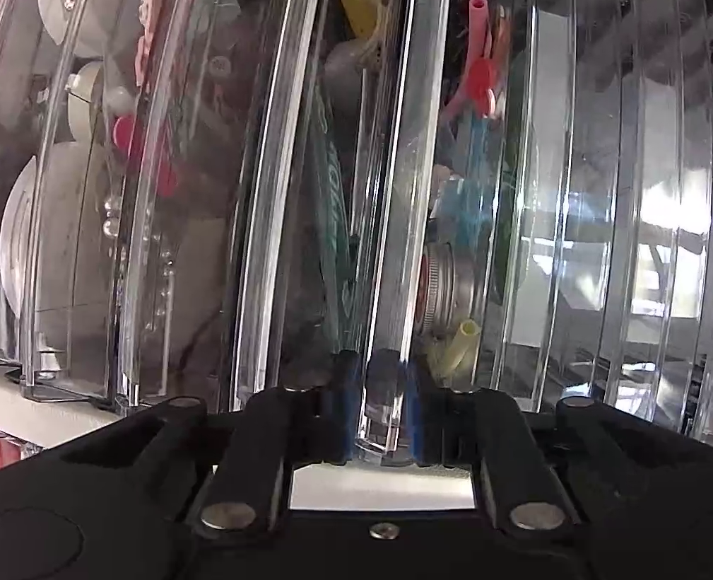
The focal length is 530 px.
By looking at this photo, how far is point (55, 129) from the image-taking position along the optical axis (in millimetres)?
170

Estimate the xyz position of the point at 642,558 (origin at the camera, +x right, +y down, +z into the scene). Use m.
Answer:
(0.033, 0.033, 0.051)

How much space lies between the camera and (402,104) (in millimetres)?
147

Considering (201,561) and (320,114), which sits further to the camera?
(320,114)

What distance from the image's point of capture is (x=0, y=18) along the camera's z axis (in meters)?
0.168

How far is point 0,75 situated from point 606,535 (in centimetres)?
24.7

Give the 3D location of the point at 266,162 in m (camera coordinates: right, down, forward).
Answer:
(-0.030, -0.042, 0.171)

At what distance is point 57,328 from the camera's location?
6.84 inches

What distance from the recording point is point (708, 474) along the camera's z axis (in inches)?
2.48

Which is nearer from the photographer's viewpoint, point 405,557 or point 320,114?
point 405,557

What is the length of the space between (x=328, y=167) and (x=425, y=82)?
4.5 centimetres

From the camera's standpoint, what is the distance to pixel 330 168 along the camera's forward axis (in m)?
0.173

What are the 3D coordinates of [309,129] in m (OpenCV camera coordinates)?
(-0.016, -0.054, 0.173)

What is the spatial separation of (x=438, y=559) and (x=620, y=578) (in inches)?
0.86

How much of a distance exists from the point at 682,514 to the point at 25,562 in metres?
0.083

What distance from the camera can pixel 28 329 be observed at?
16.7cm

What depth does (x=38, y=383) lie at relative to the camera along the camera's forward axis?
0.167 meters

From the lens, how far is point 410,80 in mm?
146

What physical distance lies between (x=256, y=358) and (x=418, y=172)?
0.080 metres

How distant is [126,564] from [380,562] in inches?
1.20
